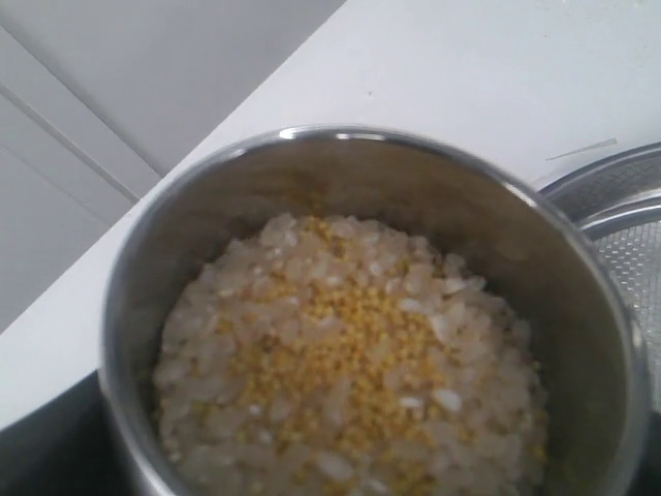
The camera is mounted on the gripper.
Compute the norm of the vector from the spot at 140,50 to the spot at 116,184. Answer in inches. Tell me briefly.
8.9 inches or so.

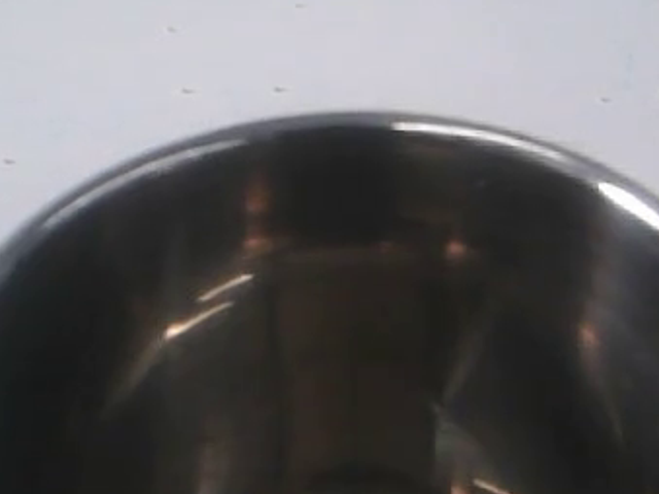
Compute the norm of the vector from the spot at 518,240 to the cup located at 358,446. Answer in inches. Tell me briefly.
1.6 inches or so.

